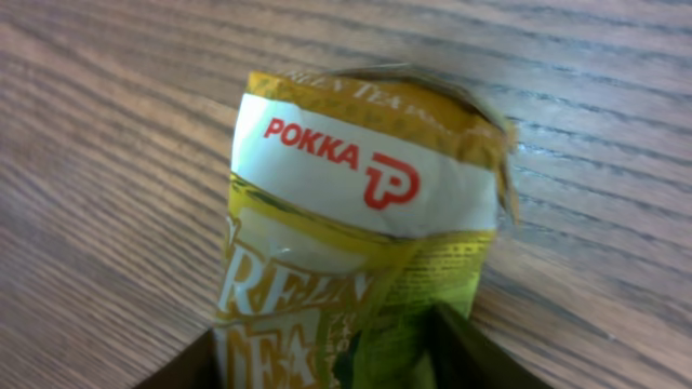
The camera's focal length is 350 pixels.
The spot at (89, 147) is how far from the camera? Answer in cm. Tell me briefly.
The estimated depth of the spot at (89, 147) from the camera is 13 centimeters.

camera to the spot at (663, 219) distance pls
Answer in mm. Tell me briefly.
In camera coordinates, the spot at (663, 219) has a depth of 91 millimeters.

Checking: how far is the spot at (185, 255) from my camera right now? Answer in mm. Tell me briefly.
The camera sees the spot at (185, 255) at a depth of 126 millimeters.

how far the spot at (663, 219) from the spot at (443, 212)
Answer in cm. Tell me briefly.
Taking depth into account, the spot at (663, 219) and the spot at (443, 212) are 6 centimeters apart.

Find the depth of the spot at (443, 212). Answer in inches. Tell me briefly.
Looking through the camera, the spot at (443, 212) is about 3 inches away.

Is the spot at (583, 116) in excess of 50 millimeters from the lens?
yep

